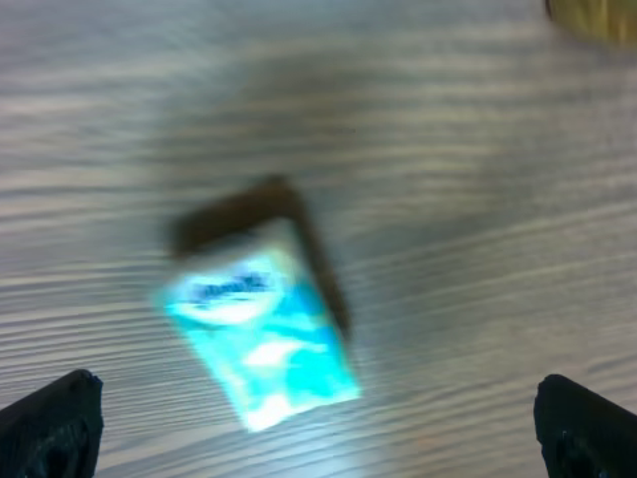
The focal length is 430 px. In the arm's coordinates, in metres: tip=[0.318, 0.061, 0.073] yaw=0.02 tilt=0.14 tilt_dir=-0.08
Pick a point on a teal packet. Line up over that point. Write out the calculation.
Teal packet: pixel (243, 303)
Spot straight below the gripper: (306, 262)
Error right in the image: about -0.022 m
Error up in the image: about -0.013 m
Image right, in the arm's axes = (cos(yaw), sin(yaw)) = (cos(0.02), sin(0.02)) = (1.000, 0.020)
Image up, in the arm's axes = (-sin(yaw), cos(yaw)) = (-0.020, 1.000)
Move = error right * image right + error up * image up = -0.022 * (1.000, 0.020) + (-0.013) * (-0.020, 1.000) = (-0.022, -0.013) m
Goal = tip + move = (0.318, 0.061) + (-0.022, -0.013) = (0.296, 0.048) m
Length of the move = sqrt((-0.022)^2 + (-0.013)^2) = 0.026 m
Lined up before moving (within 0.02 m)? 0.026 >= 0.02, so no
